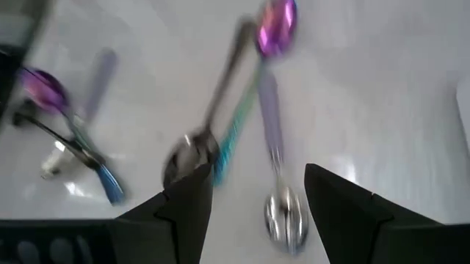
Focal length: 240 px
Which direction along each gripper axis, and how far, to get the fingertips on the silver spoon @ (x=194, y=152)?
0.049 m left; 0.036 m down; 0.097 m forward.

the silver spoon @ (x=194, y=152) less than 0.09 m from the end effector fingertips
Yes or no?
No.

